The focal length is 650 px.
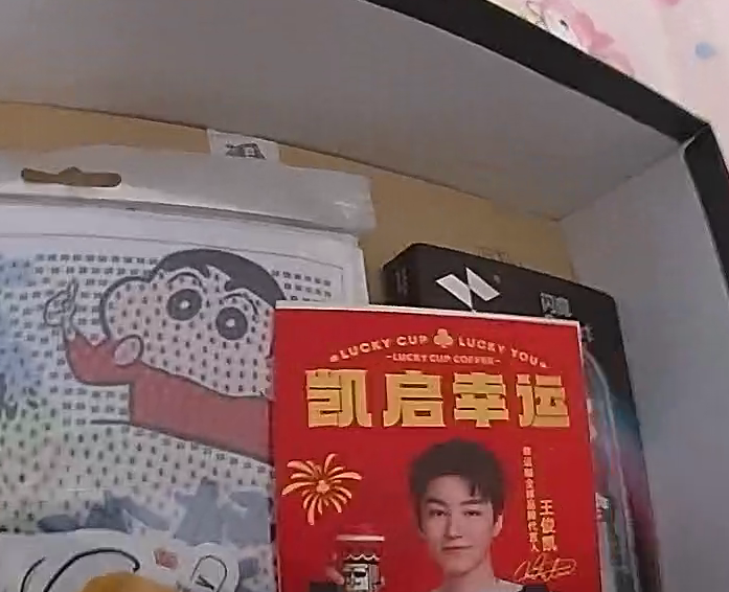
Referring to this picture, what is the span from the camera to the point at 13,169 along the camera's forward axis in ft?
0.56

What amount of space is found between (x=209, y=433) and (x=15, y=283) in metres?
0.07

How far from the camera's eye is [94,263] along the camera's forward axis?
6.66 inches

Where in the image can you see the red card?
[438,563]

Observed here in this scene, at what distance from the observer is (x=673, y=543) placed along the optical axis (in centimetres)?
22.4

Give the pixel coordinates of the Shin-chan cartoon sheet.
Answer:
(41, 385)

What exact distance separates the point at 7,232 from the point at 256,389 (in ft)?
0.28

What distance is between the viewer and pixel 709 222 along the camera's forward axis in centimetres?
24.3

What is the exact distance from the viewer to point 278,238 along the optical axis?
20.8 cm

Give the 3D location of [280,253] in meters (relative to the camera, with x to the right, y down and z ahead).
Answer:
(-0.026, -0.014, 0.205)

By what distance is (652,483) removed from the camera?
0.24 metres

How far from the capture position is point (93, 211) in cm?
17.6

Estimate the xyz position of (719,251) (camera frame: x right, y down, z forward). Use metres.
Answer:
(0.143, -0.024, 0.239)

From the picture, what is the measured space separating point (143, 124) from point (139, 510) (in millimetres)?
124

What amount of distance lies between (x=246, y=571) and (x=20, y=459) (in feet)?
0.21

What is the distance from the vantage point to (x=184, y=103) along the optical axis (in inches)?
8.21

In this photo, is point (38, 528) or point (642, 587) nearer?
point (38, 528)
